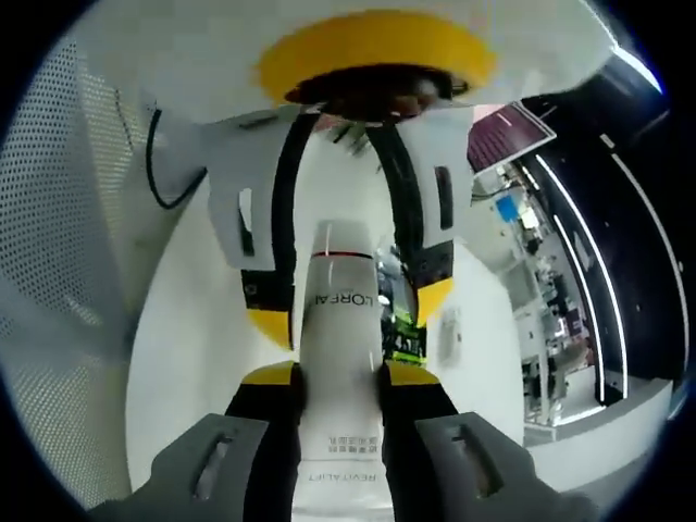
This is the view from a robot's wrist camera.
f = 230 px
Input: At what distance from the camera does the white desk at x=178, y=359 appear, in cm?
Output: Approximately 12.7 cm.
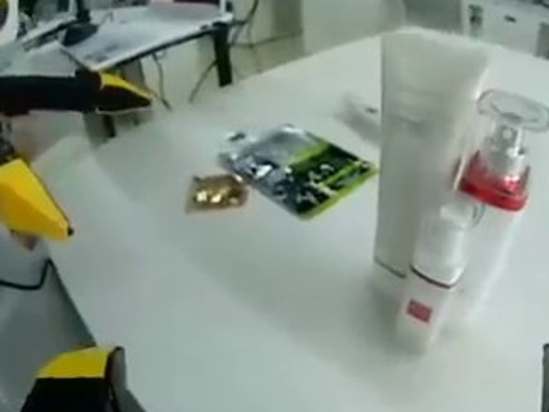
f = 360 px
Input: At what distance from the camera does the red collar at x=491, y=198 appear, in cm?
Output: Approximately 15.6 cm.
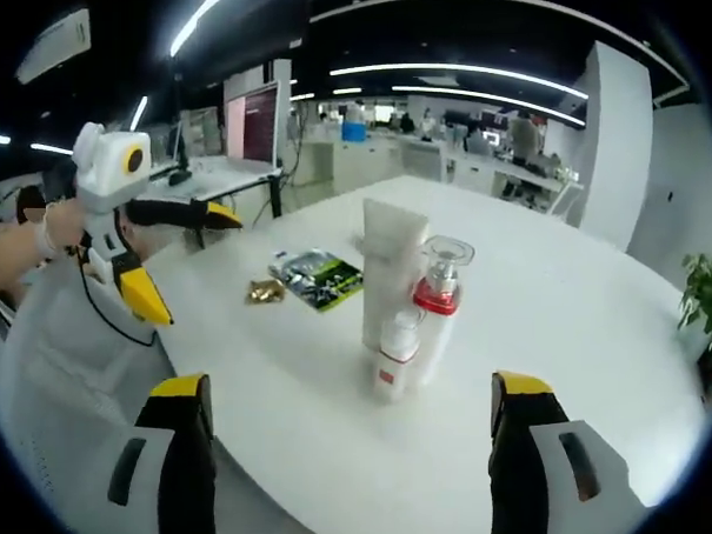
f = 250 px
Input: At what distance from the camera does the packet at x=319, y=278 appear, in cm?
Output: Approximately 42.4 cm.
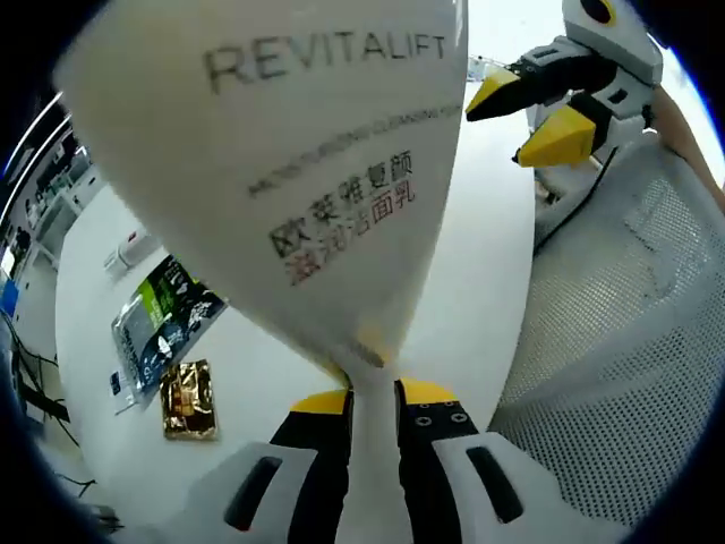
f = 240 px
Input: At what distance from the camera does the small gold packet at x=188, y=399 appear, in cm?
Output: Approximately 12.6 cm.
